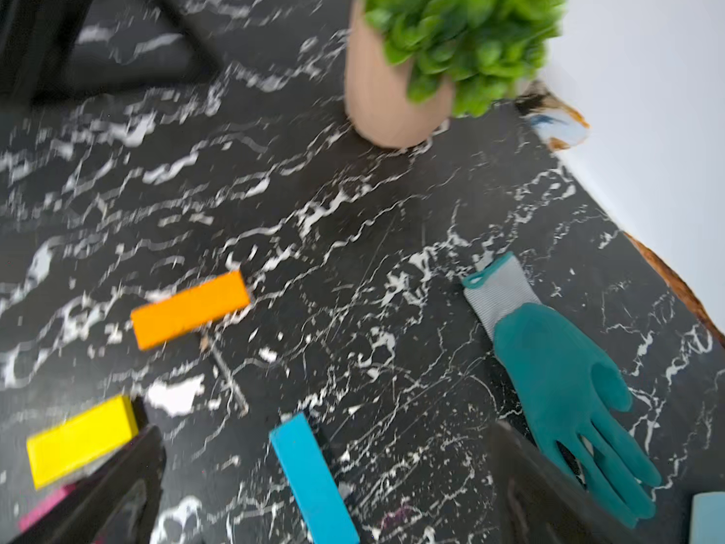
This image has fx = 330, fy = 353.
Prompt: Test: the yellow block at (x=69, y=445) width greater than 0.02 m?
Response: Yes.

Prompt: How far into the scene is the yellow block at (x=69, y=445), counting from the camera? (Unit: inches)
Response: 8.7

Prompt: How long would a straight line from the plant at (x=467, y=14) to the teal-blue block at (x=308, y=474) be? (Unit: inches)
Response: 12.1

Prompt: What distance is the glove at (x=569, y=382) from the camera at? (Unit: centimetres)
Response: 29.0

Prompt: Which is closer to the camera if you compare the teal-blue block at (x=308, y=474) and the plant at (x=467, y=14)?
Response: plant

